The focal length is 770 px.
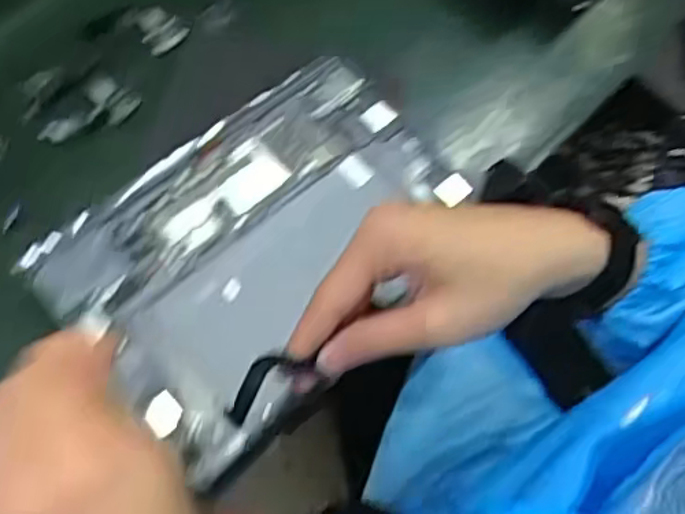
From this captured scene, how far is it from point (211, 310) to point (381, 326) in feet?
0.425

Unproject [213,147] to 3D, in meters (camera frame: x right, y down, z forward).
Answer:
(-0.083, -0.070, 0.490)

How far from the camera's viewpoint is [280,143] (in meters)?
0.494

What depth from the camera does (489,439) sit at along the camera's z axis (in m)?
0.610

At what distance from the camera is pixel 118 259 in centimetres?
46.0

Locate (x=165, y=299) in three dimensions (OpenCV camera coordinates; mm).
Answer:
(-106, 25, 458)

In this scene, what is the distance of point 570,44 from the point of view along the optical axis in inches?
22.74

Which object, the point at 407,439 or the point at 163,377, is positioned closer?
the point at 163,377

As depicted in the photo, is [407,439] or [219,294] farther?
[407,439]

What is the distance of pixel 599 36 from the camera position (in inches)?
22.95

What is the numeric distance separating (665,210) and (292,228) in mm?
209

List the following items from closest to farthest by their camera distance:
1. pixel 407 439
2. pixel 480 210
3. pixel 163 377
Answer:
pixel 480 210
pixel 163 377
pixel 407 439

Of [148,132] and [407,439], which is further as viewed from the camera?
[407,439]

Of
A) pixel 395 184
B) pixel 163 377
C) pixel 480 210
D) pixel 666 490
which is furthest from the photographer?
pixel 395 184

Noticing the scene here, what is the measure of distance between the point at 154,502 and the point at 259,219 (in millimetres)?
206

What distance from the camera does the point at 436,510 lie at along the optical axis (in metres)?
0.532

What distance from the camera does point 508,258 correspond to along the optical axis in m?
0.372

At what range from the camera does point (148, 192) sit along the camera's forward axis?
1.565ft

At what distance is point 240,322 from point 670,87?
24.47 inches

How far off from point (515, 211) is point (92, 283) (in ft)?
0.802

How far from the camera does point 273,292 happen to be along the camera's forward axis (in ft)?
1.543

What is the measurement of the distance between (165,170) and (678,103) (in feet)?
2.120

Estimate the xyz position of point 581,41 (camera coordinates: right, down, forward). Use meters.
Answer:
(0.174, -0.158, 0.578)
